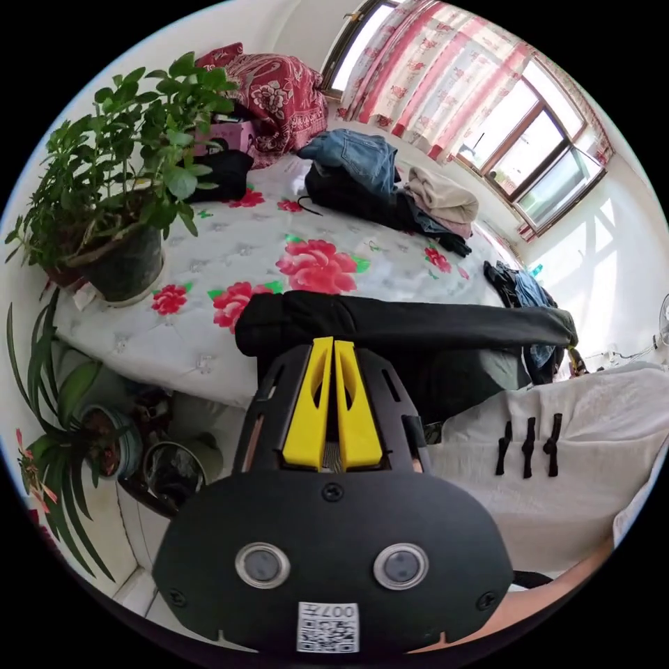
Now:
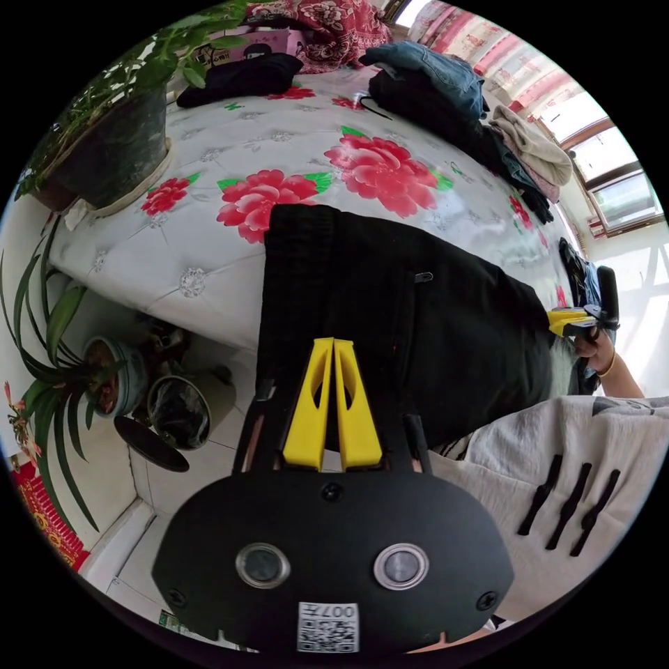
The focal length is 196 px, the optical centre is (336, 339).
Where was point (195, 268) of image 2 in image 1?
[205, 355]
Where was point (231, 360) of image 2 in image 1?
[212, 428]
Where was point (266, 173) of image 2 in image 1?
[239, 285]
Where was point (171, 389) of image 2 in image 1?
[163, 455]
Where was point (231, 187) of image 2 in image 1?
[218, 297]
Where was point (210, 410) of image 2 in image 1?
[204, 470]
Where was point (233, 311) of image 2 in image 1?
[233, 381]
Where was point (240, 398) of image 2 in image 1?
[226, 462]
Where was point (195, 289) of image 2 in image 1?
[208, 368]
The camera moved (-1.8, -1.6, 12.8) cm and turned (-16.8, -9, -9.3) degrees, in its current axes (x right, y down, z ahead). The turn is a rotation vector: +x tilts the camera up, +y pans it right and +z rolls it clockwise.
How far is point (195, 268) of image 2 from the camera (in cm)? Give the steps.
In image 1: (205, 355)
Lens distortion: too large to triangulate
Estimated depth ≈ 15.4 cm
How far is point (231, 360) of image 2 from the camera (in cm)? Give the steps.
In image 1: (212, 428)
Lens distortion: too large to triangulate
Estimated depth ≈ 80.2 cm
